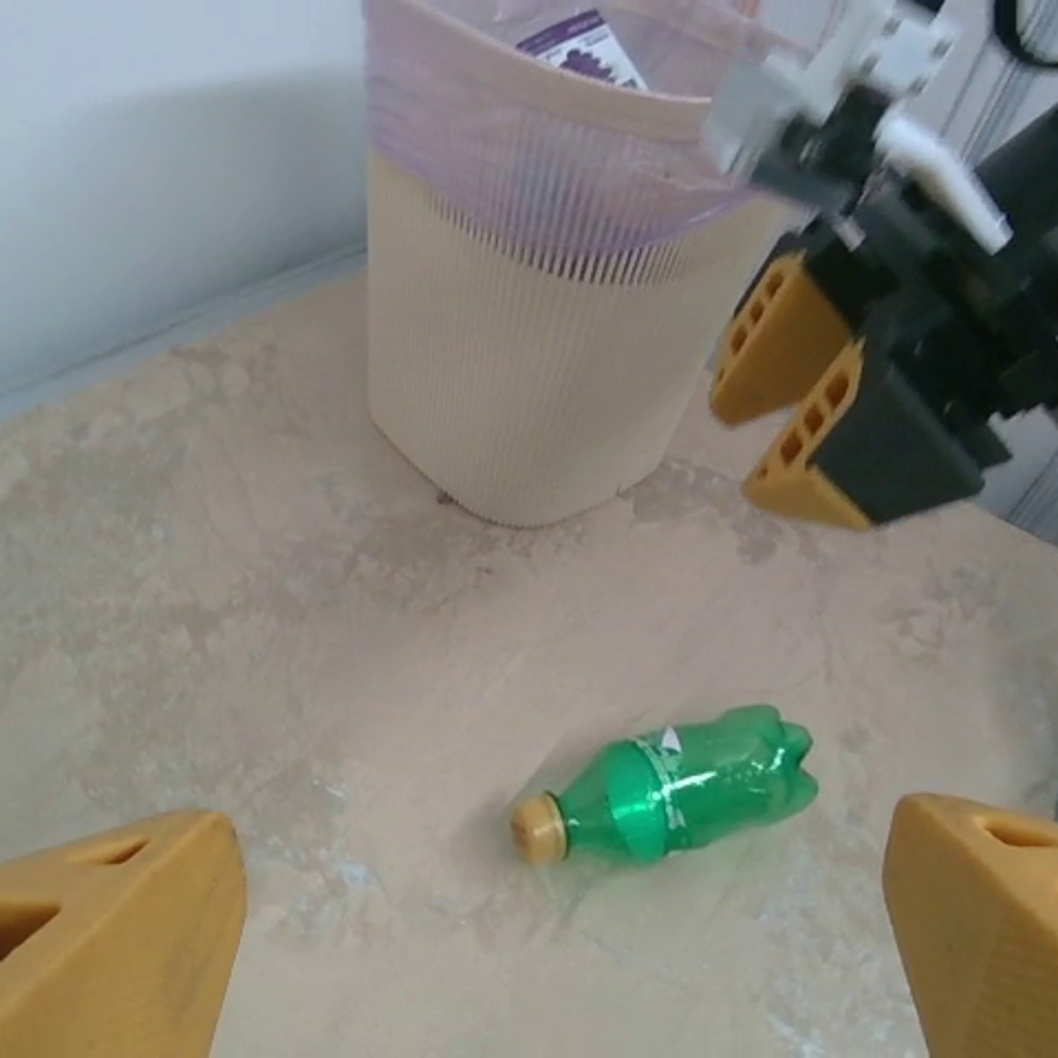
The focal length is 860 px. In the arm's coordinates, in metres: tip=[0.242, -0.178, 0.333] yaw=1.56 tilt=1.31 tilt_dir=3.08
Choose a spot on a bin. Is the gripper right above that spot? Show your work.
Bin: at (514, 375)
Going straight down, the gripper lands: below the picture
Gap right in the picture ≈ 0.010 m
Gap up in the picture ≈ 0.391 m
Picture right, in the arm's axes = (cos(yaw), sin(yaw)) = (cos(1.56), sin(1.56)) = (0.011, 1.000)
Picture up, in the arm's axes = (-sin(yaw), cos(yaw)) = (-1.000, 0.011)
Move = gap right × picture right + gap up × picture up = 0.010 × (0.011, 1.000) + 0.391 × (-1.000, 0.011) = (-0.391, 0.014) m
Target = tip + move = (0.242, -0.178) + (-0.391, 0.014) = (-0.149, -0.164) m
Length of the move = √((-0.391)² + 0.014²) = 0.391 m
Lined up (within 0.02 m)? 0.391 ≥ 0.02, so no
